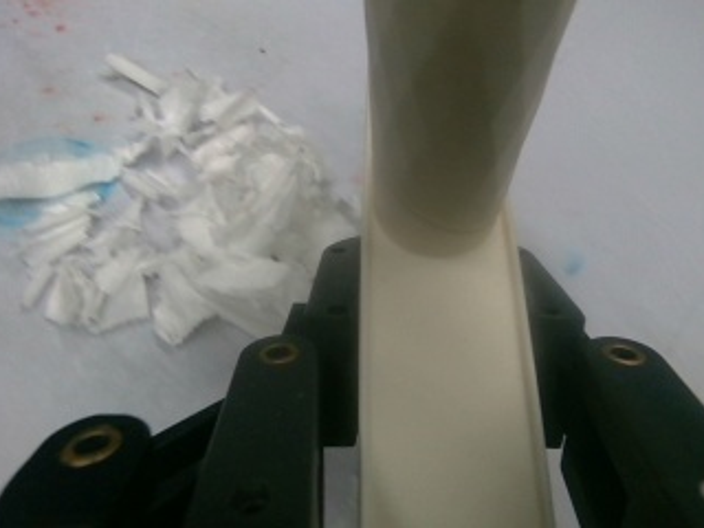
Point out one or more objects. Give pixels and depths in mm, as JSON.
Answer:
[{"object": "scraps", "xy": [177, 236], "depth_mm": 181}]

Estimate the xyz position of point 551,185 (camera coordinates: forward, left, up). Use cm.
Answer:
(20.9, -9.0, 3.5)

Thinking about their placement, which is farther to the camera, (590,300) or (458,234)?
(590,300)

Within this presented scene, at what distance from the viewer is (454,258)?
8.7cm

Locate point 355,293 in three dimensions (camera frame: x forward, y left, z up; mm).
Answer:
(88, -1, -5)

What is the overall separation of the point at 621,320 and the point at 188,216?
0.557ft

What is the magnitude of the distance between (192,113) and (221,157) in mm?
30

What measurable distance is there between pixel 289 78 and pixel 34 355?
158 millimetres

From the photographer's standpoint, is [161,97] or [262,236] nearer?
[262,236]

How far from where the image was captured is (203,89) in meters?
0.224

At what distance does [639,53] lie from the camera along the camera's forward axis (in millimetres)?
270

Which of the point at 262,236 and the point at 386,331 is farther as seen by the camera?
the point at 262,236

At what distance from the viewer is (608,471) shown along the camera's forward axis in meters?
0.060

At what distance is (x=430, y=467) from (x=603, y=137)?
0.218 metres

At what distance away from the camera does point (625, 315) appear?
17.7 centimetres

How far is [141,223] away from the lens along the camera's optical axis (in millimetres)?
182

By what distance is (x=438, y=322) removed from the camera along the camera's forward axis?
0.262 ft

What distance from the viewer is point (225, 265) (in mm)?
176
